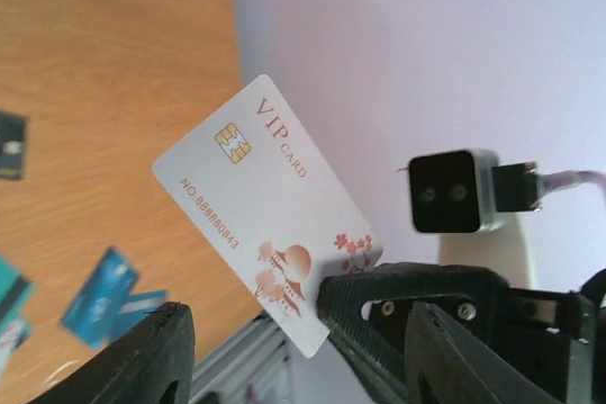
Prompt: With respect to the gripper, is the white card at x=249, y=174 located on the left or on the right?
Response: Left.

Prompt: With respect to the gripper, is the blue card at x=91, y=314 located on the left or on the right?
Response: Left.

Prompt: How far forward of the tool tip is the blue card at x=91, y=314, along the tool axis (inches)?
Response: ~9.3 inches.

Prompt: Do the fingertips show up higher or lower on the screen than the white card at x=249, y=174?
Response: Lower.

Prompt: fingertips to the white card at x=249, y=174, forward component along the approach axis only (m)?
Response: ~0.057 metres.

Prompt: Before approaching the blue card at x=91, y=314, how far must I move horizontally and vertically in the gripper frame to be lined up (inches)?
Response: Left 7.7 inches, then down 8.9 inches.

